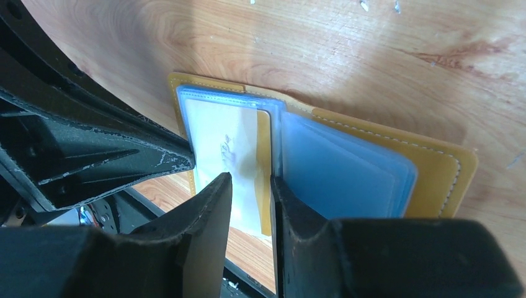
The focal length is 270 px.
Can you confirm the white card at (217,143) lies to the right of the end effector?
no

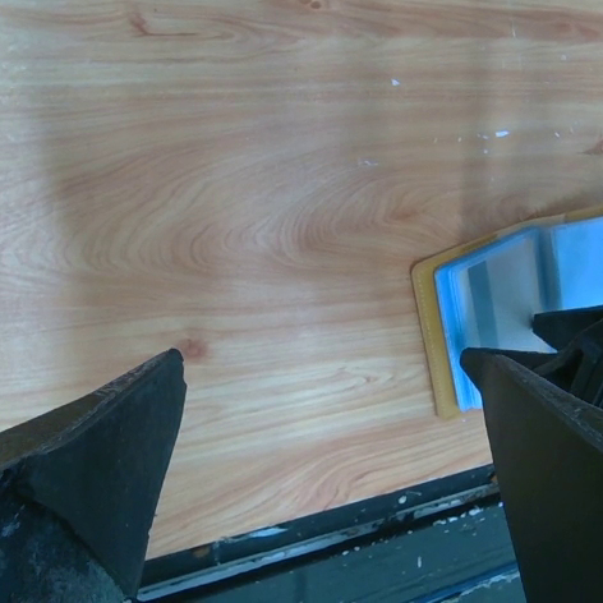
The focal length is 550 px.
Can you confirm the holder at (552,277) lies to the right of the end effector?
yes

